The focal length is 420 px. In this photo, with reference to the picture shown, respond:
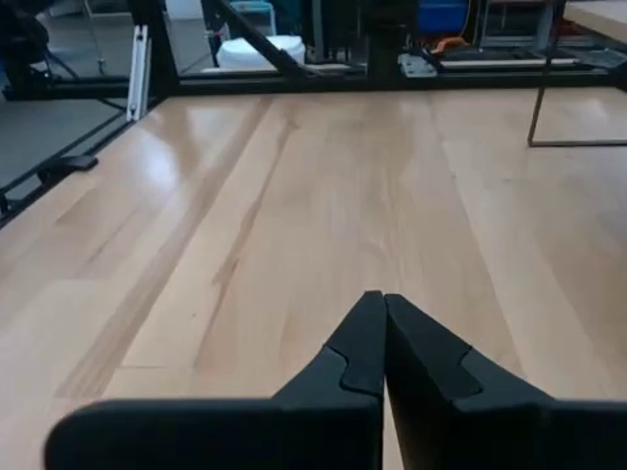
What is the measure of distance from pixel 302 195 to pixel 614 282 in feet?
0.886

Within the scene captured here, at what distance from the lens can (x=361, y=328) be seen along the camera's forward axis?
3.21 inches

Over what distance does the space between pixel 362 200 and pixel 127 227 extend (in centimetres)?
21.4

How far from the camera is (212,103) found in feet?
2.226

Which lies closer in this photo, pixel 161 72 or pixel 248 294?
pixel 248 294

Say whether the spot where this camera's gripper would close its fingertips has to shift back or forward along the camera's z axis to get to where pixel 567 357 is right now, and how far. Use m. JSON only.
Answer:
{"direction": "forward", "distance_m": 0.125}

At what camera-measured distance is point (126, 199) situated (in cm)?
43.5

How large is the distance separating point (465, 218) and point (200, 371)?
244 mm

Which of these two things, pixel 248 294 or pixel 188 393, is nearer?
pixel 188 393

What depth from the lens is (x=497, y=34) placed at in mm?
3362

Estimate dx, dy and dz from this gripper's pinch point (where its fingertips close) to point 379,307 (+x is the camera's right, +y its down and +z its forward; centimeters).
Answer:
(-0.4, -0.3, -1.4)

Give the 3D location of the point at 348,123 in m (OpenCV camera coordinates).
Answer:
(0.048, -0.151, 0.570)

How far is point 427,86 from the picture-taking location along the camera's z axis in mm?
671

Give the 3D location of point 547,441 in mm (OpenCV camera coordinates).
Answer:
(21, 18, 35)

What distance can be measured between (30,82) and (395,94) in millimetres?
614

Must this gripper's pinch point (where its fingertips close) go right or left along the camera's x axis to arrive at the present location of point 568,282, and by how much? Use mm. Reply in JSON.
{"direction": "right", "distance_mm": 161}

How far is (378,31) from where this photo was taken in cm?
64.0

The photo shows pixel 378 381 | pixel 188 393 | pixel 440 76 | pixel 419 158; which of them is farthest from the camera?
pixel 440 76

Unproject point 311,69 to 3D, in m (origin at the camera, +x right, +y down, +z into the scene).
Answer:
(-0.002, -0.267, 0.684)

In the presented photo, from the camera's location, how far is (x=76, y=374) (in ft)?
0.839

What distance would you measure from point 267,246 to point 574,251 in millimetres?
242

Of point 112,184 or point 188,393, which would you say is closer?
point 188,393

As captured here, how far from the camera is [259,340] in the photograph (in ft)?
0.868

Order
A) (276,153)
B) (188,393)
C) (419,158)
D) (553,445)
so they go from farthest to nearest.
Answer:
(276,153)
(419,158)
(188,393)
(553,445)

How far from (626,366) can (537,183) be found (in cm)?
22.1

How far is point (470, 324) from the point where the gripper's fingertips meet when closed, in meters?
0.176

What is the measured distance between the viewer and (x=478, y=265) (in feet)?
1.002
